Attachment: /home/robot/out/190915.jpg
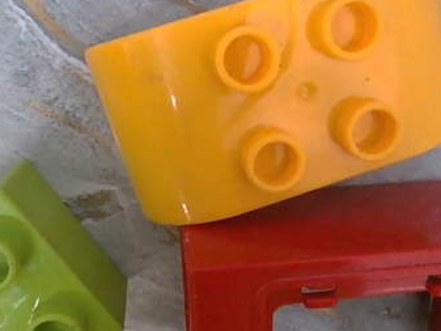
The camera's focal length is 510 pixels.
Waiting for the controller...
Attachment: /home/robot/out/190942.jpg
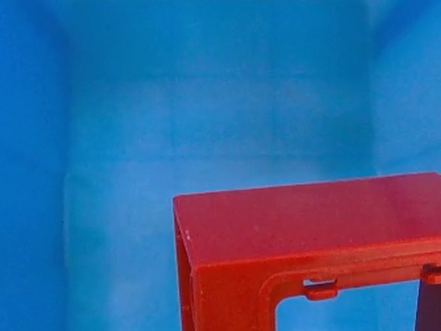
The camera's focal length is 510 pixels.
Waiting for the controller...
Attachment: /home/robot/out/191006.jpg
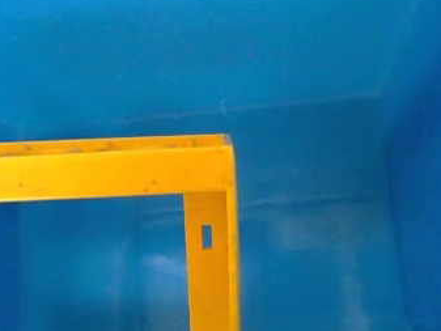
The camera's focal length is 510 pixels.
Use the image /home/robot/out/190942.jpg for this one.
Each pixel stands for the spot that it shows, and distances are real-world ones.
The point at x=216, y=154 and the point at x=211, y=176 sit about 0.3 inches from each other.
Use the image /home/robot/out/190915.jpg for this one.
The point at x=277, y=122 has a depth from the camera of 3.1 inches.
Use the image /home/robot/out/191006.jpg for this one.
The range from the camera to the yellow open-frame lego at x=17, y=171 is 2.6 inches.
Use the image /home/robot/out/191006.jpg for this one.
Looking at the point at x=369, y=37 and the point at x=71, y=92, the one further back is the point at x=71, y=92.
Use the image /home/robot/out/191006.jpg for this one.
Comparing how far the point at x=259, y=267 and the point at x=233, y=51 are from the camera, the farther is the point at x=259, y=267.
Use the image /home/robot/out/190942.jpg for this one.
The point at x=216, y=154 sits 8.1 inches from the camera.
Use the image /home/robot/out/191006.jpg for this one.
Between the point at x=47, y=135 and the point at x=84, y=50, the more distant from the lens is the point at x=47, y=135.
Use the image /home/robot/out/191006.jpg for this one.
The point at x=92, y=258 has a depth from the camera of 6.7 inches.
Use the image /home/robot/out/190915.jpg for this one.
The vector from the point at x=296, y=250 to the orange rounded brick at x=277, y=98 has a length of 0.9 inches.
